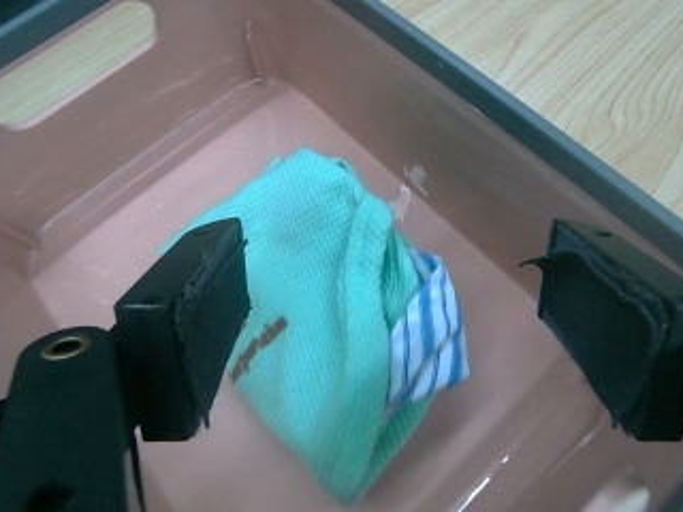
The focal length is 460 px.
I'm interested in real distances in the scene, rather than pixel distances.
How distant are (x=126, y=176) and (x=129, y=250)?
0.147ft

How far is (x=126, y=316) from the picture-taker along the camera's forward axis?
0.073 m

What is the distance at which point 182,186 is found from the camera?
253 millimetres

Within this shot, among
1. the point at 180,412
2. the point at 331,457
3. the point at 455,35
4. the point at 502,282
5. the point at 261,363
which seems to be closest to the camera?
the point at 180,412

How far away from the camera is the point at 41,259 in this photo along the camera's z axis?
0.244 metres

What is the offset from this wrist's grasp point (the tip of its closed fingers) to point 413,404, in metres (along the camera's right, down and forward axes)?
(0.012, 0.053, 0.059)

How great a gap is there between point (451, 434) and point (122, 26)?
0.246 metres

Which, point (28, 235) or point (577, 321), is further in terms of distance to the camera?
point (28, 235)

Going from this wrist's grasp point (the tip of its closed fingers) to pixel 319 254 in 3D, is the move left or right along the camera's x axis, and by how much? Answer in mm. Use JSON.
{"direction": "left", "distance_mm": 24}

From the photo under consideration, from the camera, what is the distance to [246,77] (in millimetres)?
273

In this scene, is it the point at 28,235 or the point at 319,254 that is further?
the point at 28,235

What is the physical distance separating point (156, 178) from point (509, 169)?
0.606ft

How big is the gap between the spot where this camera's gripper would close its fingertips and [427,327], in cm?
6.4

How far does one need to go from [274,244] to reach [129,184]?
0.345 ft

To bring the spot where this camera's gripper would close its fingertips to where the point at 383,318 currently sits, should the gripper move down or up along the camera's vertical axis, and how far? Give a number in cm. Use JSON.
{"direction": "down", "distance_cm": 2.1}

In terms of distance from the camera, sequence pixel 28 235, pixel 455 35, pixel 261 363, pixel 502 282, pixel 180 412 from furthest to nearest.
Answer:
pixel 455 35
pixel 28 235
pixel 502 282
pixel 261 363
pixel 180 412

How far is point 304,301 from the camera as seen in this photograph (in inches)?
7.44

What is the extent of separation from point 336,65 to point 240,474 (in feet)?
0.619

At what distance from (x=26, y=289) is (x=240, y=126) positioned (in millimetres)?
136

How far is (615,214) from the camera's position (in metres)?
0.137

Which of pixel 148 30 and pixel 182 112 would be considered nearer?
pixel 148 30

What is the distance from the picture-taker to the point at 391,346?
6.51 inches

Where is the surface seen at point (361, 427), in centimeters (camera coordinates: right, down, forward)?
(0.7, 6.0, 16.2)

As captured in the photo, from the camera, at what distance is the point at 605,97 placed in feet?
0.818

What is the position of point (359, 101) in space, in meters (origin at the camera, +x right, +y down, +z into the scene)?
(0.009, -0.075, 0.223)

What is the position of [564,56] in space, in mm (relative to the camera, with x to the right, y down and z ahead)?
(130, -116, 263)

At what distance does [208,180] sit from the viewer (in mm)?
253
